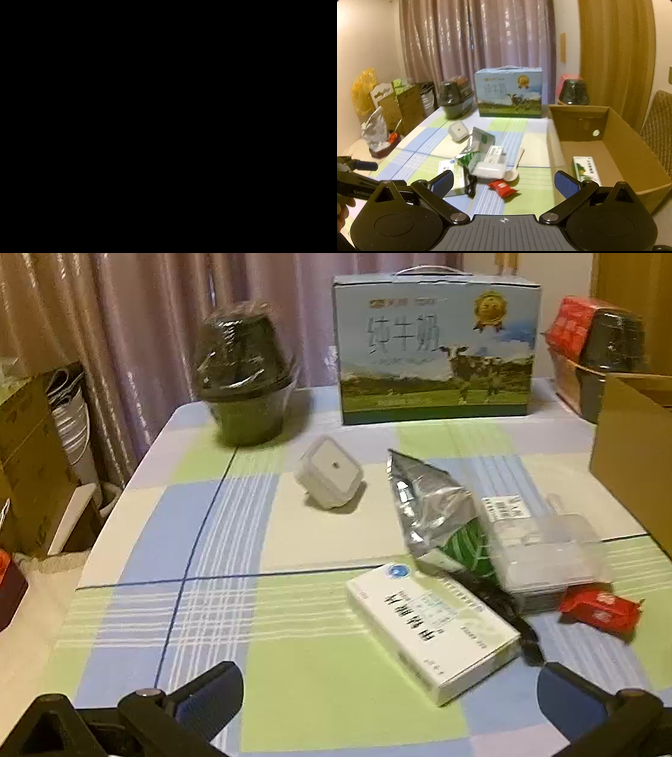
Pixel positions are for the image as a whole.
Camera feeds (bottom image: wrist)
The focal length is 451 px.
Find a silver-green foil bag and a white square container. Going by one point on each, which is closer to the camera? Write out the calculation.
Silver-green foil bag: pixel (436, 511), depth: about 38.0 cm
White square container: pixel (332, 472), depth: about 43.9 cm
Compare the depths: 38.0 < 43.9
Answer: silver-green foil bag
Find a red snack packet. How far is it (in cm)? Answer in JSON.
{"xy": [602, 608], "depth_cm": 31.5}
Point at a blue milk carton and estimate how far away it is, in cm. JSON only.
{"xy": [439, 355], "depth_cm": 55.0}
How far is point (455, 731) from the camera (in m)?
0.27
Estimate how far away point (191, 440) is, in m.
0.59
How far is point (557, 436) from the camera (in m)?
0.58
